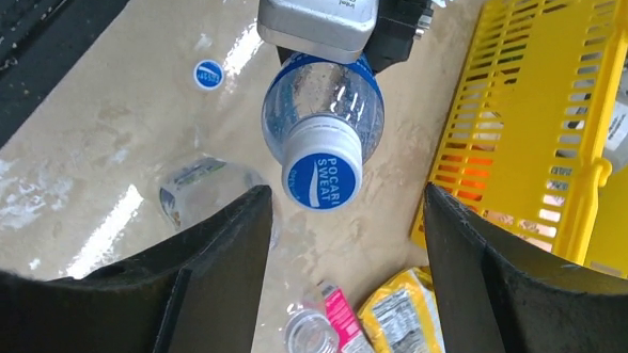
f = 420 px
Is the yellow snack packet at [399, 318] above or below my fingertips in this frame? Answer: Below.
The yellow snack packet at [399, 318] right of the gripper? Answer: Yes.
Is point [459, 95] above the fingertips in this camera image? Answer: Yes.
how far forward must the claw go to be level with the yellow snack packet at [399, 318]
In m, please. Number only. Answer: 0.087
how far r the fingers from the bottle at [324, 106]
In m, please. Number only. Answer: 0.042
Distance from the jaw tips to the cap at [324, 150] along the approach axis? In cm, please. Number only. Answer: 1.1
